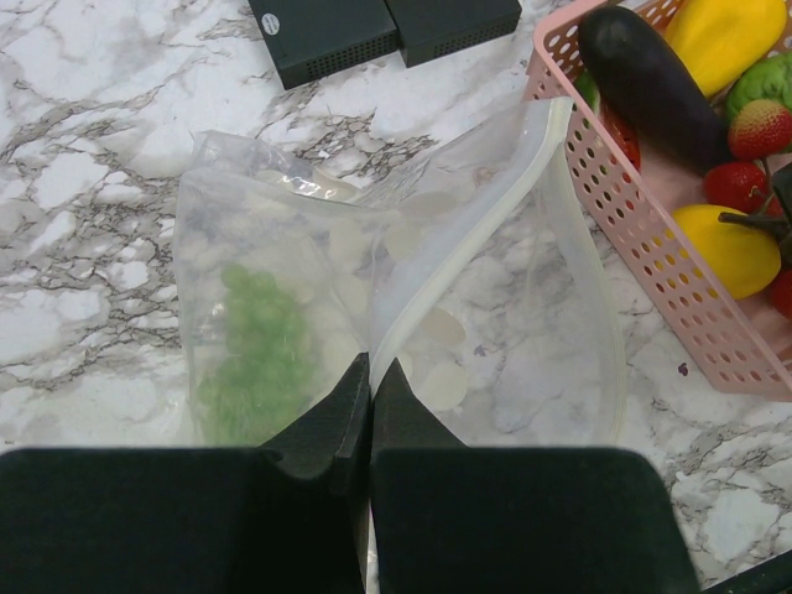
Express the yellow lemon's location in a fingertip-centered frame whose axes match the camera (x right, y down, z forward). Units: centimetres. (22.9, -4.9, 16.1)
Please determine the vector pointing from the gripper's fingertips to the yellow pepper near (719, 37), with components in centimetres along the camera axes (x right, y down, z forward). (23.7, -21.0, 19.6)
